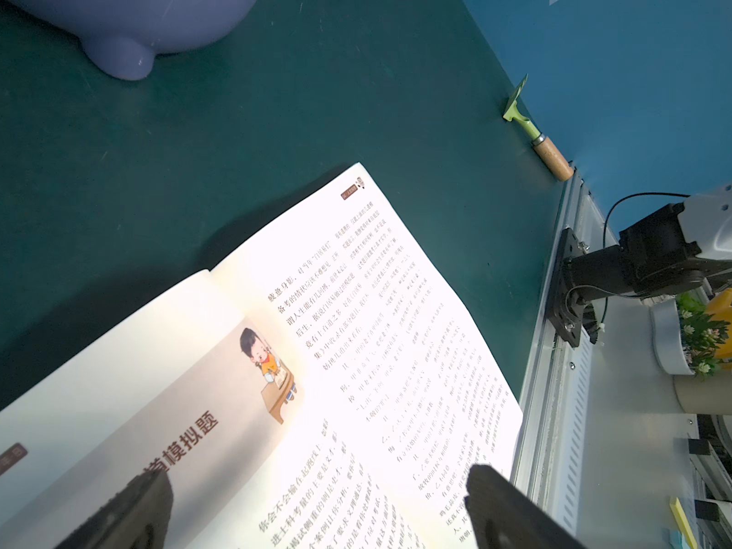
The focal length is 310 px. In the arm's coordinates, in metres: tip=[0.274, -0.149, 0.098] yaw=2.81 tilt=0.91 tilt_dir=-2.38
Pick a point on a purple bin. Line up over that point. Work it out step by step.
Purple bin: at (125, 31)
Where the gripper would land: (258, 434)
Error right in the image ≈ -0.081 m
Error up in the image ≈ 0.174 m
Image right, in the arm's axes = (cos(yaw), sin(yaw)) = (cos(2.81), sin(2.81)) = (-0.946, 0.326)
Image up, in the arm's axes = (-sin(yaw), cos(yaw)) = (-0.326, -0.946)
Move = error right × image right + error up × image up = -0.081 × (-0.946, 0.326) + 0.174 × (-0.326, -0.946) = (0.020, -0.191) m
New position = tip + move = (0.274, -0.149) + (0.020, -0.191) = (0.294, -0.340) m
Distance to move = √(0.020² + (-0.191)²) = 0.192 m
Lined up before moving (within 0.02 m)? 0.192 ≥ 0.02, so no
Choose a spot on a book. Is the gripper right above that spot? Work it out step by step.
Book: at (302, 382)
Where the gripper would land: (258, 434)
Error right in the image ≈ 0.031 m
Error up in the image ≈ 0.021 m
Image right, in the arm's axes = (cos(yaw), sin(yaw)) = (cos(2.81), sin(2.81)) = (-0.946, 0.326)
Image up, in the arm's axes = (-sin(yaw), cos(yaw)) = (-0.326, -0.946)
Move = error right × image right + error up × image up = 0.031 × (-0.946, 0.326) + 0.021 × (-0.326, -0.946) = (-0.036, -0.010) m
New position = tip + move = (0.274, -0.149) + (-0.036, -0.010) = (0.238, -0.159) m
Distance to move = √((-0.036)² + (-0.010)²) = 0.037 m
Lined up (within 0.02 m)? 0.037 ≥ 0.02, so no
